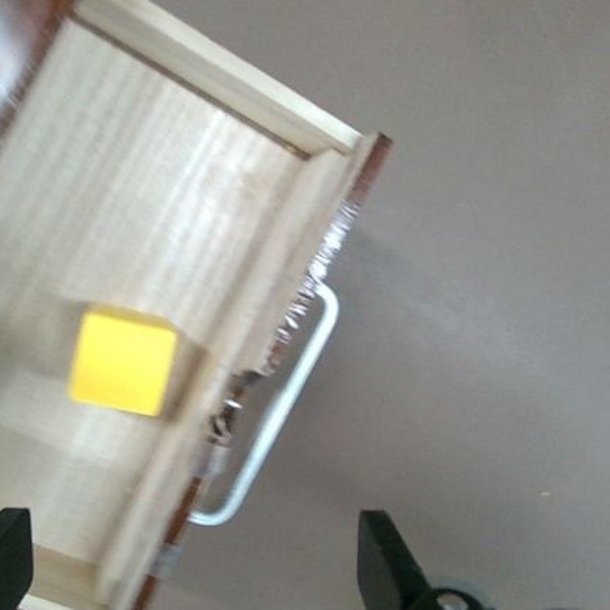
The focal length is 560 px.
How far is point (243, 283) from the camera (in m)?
0.343
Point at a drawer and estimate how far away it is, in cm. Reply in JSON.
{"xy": [162, 183], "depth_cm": 33.5}
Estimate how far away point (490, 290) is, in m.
0.492
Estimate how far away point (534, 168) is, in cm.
48.4
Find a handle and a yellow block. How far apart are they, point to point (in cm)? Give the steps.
Handle: pixel (280, 405), depth ≈ 34.4 cm
Yellow block: pixel (125, 350), depth ≈ 29.6 cm
Offset in the image plane ≈ 9.4 cm
Depth offset = 34.4 - 29.6 = 4.8 cm
Total distance = √(offset in the image plane² + depth offset²) = √(9.4² + 4.8²) = 10.6 cm
